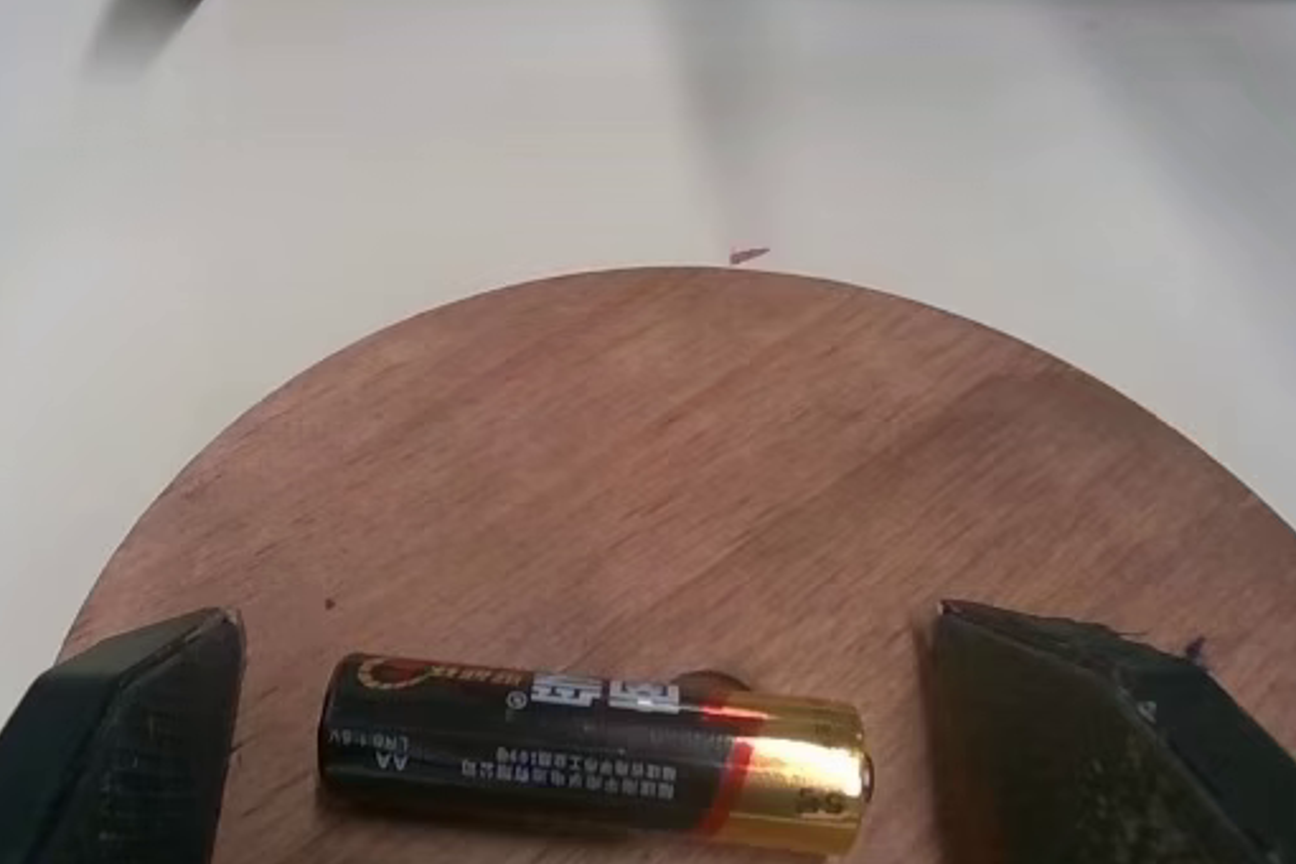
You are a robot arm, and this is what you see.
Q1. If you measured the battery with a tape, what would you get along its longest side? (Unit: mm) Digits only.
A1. 48

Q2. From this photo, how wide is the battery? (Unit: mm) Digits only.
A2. 13

